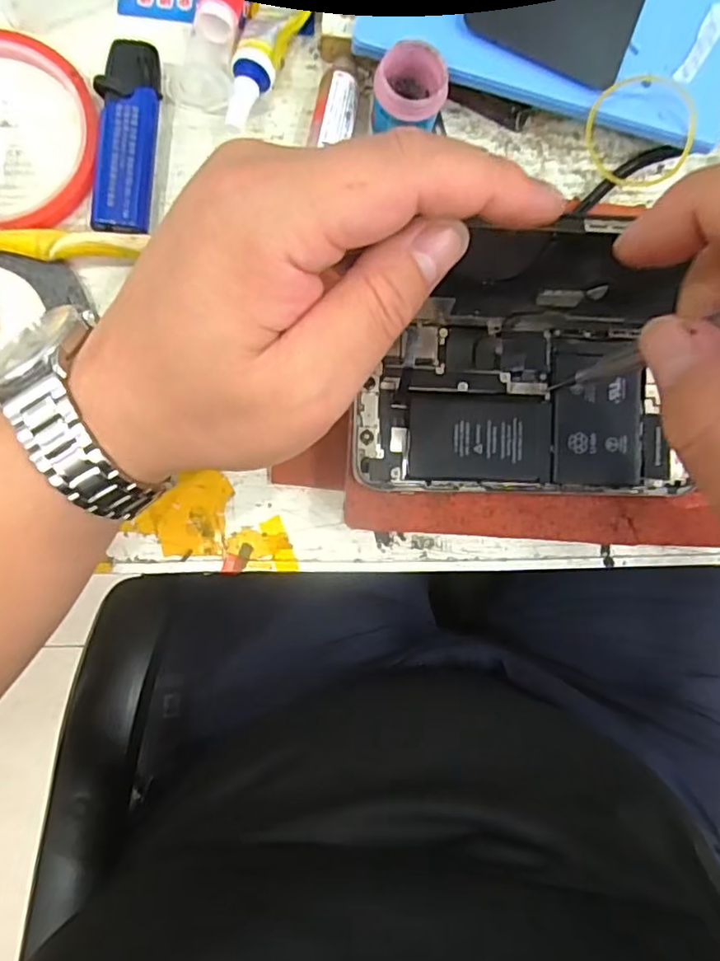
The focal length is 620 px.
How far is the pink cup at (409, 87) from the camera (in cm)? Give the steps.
Opposite edges: (409, 40), (409, 128)
Real size: about 3.9 cm
Size in pixels = 128 - 40 = 88 px
Depth = focal length * real size / size in pixels = 620 * 3.9 / 88 = 27.5 cm
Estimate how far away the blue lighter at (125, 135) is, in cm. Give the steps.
Opposite edges: (130, 40), (125, 233)
Real size: about 8.5 cm
Size in pixels = sqrt((130 - 125)^2 + (233 - 40)^2) = 193 px
Depth = focal length * real size / size in pixels = 620 * 8.5 / 193 = 27.3 cm
